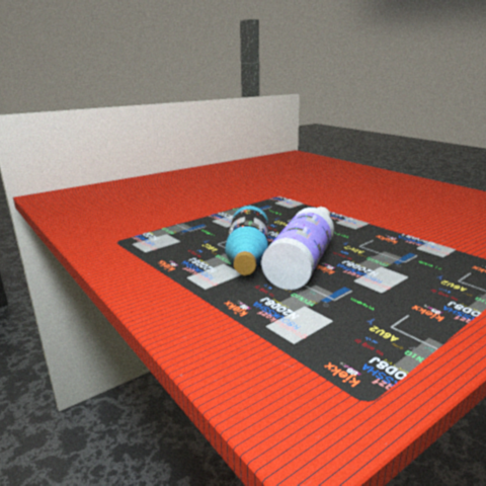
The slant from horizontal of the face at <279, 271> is 90 degrees.
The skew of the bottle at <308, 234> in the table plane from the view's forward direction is 22 degrees.
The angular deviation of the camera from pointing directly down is 67 degrees.
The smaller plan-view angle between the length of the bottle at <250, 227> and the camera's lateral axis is 87 degrees.
